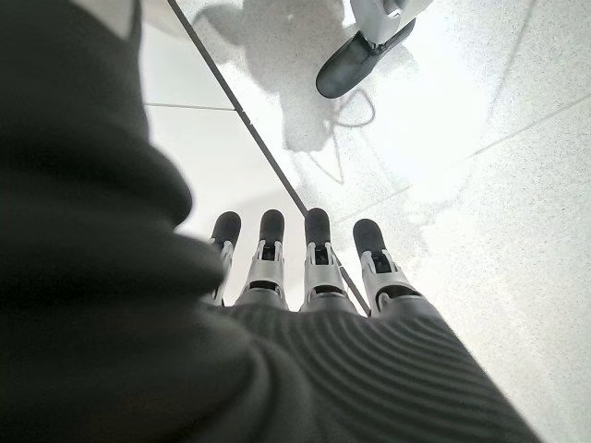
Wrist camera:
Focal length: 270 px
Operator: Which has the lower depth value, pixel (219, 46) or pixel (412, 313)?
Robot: pixel (412, 313)
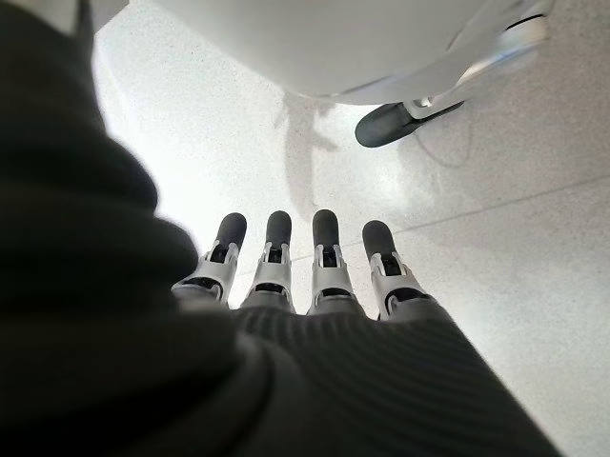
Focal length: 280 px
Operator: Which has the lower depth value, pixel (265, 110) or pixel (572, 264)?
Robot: pixel (572, 264)
